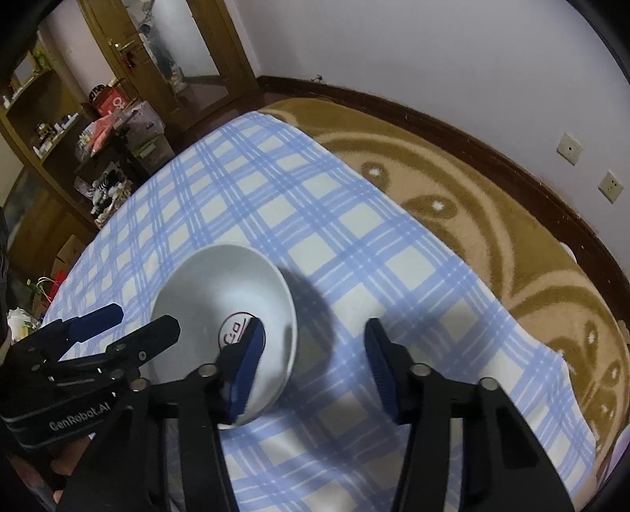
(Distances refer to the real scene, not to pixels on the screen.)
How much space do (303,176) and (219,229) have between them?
3.92 inches

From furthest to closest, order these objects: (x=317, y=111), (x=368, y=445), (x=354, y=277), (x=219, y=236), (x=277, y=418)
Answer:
(x=317, y=111) > (x=219, y=236) > (x=354, y=277) > (x=277, y=418) > (x=368, y=445)

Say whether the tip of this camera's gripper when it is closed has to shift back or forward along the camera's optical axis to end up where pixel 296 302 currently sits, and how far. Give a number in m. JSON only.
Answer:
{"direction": "forward", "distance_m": 0.046}

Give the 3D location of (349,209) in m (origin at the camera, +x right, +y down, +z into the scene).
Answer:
(0.030, -0.044, 0.205)

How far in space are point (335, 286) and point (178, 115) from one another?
1936mm

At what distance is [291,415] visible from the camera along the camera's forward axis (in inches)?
5.37

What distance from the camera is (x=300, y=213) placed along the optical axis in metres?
0.21

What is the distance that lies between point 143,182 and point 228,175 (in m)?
1.42

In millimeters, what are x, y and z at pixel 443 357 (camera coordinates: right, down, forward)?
(83, 62, 131)

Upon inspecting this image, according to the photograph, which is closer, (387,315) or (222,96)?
(387,315)

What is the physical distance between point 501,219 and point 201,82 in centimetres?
284.9

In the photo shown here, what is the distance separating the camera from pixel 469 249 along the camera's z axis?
176 mm

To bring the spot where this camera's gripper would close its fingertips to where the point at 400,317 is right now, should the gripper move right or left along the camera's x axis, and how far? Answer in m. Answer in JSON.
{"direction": "right", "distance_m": 0.057}

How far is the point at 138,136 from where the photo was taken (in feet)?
3.23

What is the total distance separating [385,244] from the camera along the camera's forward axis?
0.596ft

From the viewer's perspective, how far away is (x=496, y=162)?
68.9cm

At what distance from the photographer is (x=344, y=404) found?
0.432 ft

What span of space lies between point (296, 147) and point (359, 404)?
26.8 cm

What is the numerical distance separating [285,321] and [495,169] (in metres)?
1.00

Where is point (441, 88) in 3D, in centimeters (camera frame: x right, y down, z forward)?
(49.4, -67.5, 66.9)

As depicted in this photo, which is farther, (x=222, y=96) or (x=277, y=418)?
(x=222, y=96)

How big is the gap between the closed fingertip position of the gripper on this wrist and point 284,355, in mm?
32

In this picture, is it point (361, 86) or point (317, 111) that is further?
point (361, 86)

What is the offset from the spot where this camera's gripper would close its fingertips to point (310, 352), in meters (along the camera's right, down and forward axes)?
(-0.003, 0.025, 0.027)

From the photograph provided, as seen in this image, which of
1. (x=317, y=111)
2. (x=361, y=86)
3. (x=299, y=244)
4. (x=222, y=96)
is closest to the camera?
(x=299, y=244)

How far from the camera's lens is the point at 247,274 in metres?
0.16

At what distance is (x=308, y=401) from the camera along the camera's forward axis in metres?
0.14
